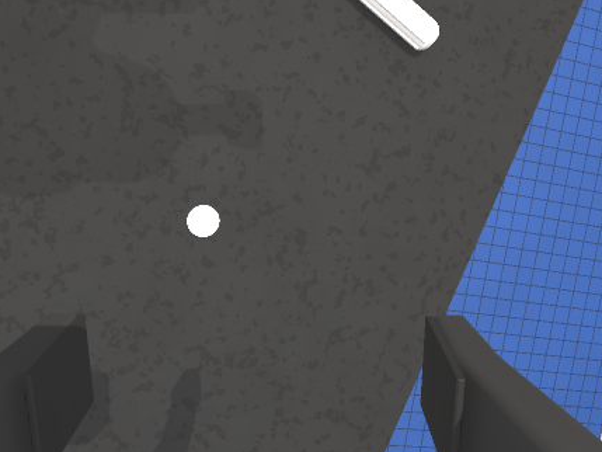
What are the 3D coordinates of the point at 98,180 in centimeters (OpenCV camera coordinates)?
(-14.0, -3.2, 36.5)

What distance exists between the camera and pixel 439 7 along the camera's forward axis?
0.407 m

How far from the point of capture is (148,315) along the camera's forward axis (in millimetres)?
387

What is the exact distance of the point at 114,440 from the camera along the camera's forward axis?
394mm

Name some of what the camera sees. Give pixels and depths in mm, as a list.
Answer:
- coin (202, 221): 384 mm

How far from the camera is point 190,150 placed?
377 millimetres

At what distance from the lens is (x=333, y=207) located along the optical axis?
1.342 feet

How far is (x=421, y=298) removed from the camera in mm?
439

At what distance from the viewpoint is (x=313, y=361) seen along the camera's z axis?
42.3 centimetres

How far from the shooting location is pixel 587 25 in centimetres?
44.3
